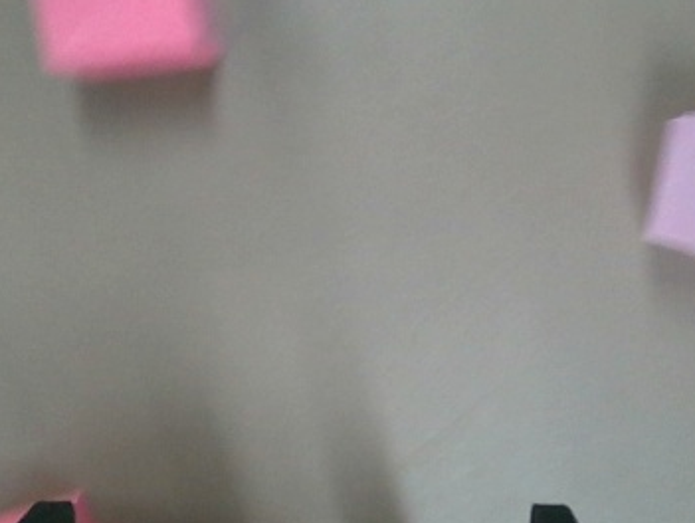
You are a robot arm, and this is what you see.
Depth estimate for the spot at pixel x=159, y=448, please. Answer in centimeters. Answer: About 37.8 centimetres from the camera.
Find the distance between the spot at pixel x=44, y=260 and the spot at pixel x=159, y=448. Answer in centimeters. Answer: My estimate is 10.7 centimetres.
From the camera, how far is the spot at pixel x=44, y=260? Answer in centimeters. Answer: 36.3 centimetres, roughly.
Please compute the straight-line distance between the spot at pixel x=497, y=232 and the spot at pixel x=567, y=201. Answer in centimeters. Answer: I get 3.7 centimetres.
